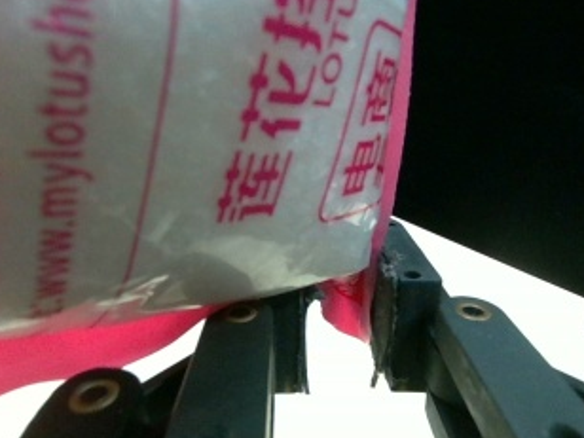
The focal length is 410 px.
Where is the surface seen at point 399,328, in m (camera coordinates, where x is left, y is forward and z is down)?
(-0.020, 0.077, 0.021)

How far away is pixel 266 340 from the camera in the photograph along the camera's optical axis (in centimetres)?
6.5

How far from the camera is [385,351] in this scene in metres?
0.081

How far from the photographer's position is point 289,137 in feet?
0.188

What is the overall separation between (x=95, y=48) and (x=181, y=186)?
0.061 ft

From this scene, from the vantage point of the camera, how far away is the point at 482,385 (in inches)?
2.18

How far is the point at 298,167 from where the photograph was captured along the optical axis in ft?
0.200

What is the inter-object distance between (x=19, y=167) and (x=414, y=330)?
67 millimetres

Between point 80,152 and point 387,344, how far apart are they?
0.062 m

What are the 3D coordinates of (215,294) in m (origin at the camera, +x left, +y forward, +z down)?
(0.013, 0.068, 0.012)

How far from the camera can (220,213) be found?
5.8cm

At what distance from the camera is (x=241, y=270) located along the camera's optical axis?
67 millimetres

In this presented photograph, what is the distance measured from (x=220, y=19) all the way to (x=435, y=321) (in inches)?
2.36

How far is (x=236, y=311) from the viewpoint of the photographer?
7.3 centimetres

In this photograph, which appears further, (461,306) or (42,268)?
(461,306)

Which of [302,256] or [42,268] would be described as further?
[302,256]

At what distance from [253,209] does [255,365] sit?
0.022 m

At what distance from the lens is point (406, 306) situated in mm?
75

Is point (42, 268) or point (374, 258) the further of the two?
point (374, 258)

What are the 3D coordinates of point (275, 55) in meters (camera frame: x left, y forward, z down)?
(0.002, 0.050, -0.020)

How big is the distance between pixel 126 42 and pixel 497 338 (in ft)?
0.214
